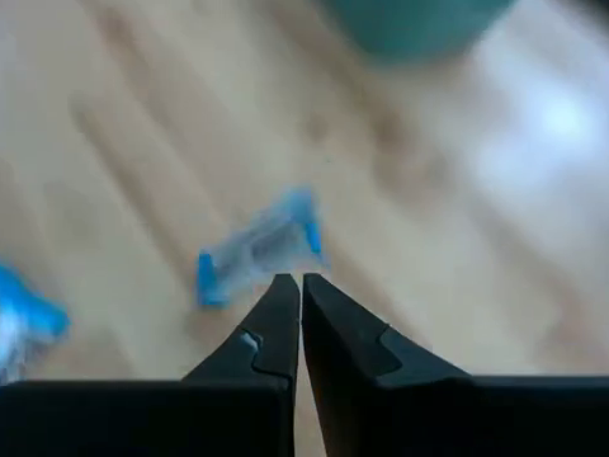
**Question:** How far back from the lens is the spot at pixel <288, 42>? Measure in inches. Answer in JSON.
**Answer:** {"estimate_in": 11.8}

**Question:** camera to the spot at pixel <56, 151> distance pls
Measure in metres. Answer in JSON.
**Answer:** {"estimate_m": 0.238}

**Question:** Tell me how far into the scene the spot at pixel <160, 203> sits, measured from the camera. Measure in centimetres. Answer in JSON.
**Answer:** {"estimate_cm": 23.7}

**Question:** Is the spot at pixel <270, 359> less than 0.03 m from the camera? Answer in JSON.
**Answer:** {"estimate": false}

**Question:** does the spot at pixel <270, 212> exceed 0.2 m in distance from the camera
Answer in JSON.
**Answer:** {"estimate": true}

